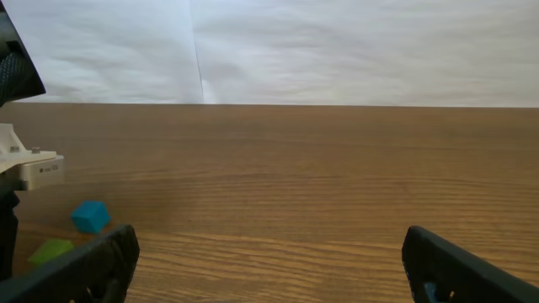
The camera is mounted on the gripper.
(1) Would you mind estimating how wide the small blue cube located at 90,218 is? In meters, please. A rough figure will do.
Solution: 0.04 m.
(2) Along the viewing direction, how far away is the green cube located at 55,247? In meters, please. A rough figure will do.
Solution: 0.28 m.
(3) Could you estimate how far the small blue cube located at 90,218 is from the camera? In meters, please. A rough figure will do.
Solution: 0.32 m.
